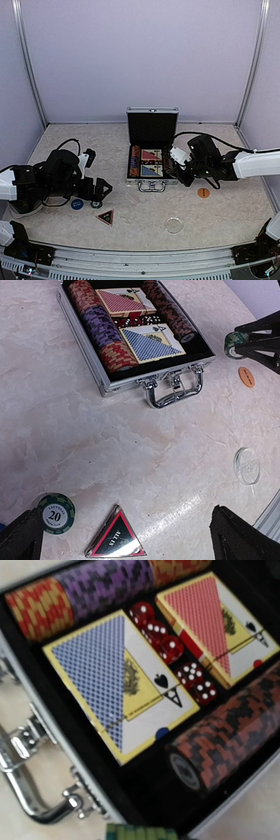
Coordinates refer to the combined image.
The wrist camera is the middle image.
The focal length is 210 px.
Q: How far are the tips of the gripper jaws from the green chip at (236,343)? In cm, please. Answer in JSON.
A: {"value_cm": 25.5}
